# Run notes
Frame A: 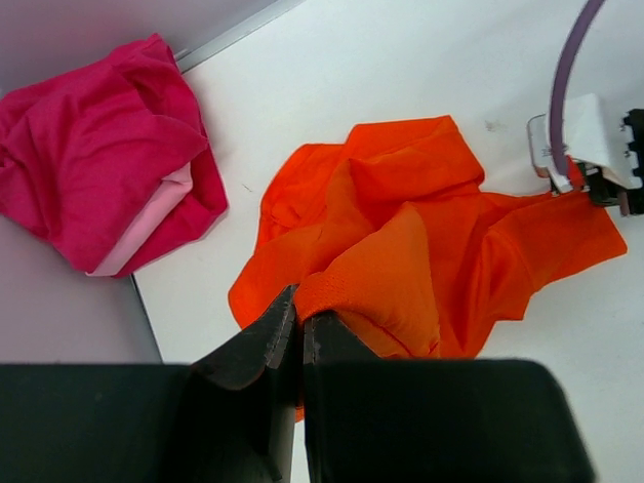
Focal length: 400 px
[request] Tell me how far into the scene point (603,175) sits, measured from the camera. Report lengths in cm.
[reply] 29.5cm
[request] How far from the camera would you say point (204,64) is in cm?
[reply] 53.7cm
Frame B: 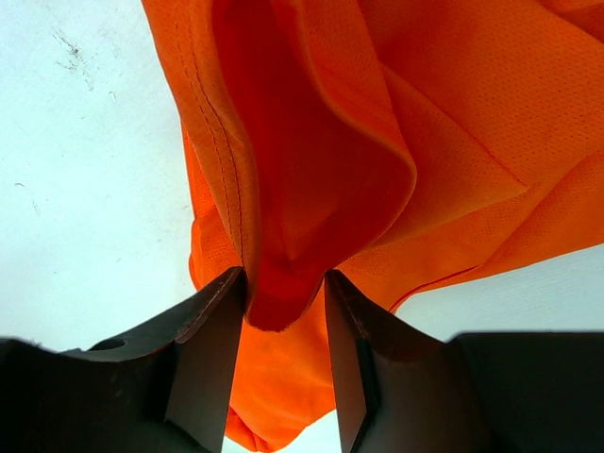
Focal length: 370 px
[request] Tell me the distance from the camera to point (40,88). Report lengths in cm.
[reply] 16.8cm
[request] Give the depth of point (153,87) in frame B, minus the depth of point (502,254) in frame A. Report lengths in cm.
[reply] -20.8cm
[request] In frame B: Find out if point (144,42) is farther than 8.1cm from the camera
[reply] Yes
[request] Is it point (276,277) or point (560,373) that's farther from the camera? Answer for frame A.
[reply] Point (560,373)
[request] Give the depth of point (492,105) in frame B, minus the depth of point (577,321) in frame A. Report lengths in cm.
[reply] -29.4cm
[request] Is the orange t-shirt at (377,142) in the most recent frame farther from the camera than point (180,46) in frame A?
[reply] No
